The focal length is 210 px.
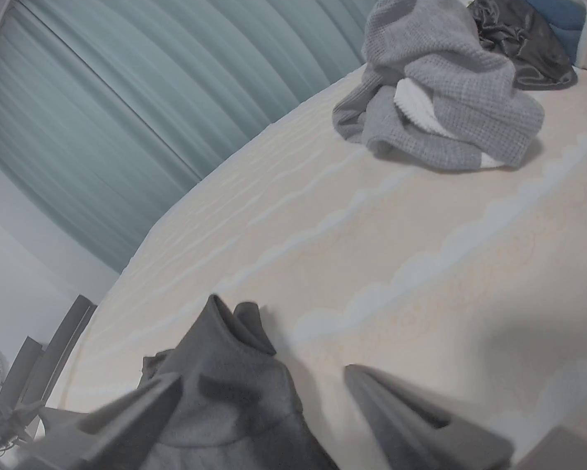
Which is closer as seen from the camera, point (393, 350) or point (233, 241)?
point (393, 350)

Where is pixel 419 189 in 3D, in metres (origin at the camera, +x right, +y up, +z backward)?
(0.083, 0.031, -0.133)

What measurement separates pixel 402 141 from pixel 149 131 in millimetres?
1553

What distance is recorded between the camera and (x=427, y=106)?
0.13 m

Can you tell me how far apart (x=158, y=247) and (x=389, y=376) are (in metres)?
0.64

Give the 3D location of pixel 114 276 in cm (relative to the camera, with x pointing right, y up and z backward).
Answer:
(-206.5, -42.4, -192.1)

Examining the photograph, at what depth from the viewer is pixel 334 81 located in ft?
3.54

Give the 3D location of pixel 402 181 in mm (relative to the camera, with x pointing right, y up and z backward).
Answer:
(78, 39, -148)

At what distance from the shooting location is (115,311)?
40.1cm

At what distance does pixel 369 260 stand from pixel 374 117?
133mm

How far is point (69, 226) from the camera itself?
143.5 centimetres

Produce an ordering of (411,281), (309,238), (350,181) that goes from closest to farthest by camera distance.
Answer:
(411,281) → (309,238) → (350,181)

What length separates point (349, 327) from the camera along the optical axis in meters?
0.10

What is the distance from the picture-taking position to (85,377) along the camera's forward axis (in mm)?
240

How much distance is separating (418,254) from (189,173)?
150.2 cm

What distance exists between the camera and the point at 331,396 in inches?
2.94

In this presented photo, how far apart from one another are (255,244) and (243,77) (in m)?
1.24

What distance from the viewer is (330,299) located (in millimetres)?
113

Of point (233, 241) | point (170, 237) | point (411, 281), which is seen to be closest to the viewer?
point (411, 281)

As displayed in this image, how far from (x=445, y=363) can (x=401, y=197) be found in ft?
0.34

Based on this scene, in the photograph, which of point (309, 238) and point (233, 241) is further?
point (233, 241)

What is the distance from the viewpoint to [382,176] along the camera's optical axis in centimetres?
16.5

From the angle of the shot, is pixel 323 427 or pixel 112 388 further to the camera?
pixel 112 388
